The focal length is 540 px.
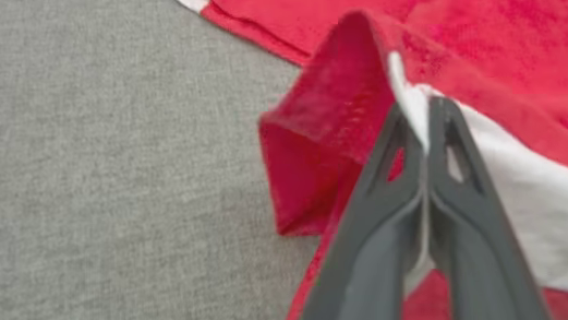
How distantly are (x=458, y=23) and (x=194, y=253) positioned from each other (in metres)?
0.114

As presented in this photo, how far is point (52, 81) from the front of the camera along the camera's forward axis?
0.643 ft

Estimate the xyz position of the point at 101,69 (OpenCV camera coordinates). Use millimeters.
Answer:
(-62, -32, 200)

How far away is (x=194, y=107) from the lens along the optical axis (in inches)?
7.50

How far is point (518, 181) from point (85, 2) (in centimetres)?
18.3

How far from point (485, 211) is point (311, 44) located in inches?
5.63

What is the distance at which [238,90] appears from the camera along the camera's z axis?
195 mm

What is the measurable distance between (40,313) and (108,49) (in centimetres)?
9.5

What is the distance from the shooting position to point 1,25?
21.3cm

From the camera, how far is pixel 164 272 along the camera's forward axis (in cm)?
15.7

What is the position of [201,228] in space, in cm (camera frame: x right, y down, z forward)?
(-2.2, 1.9, 16.5)

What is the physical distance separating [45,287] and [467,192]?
0.119 metres

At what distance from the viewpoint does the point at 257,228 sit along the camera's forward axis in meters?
0.164

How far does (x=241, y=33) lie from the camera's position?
209 mm

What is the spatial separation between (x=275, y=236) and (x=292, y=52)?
0.249 feet

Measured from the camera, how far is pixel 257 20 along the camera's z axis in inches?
8.24

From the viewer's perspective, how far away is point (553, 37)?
174 millimetres

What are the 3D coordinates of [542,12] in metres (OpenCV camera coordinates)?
(0.093, -0.053, 0.175)
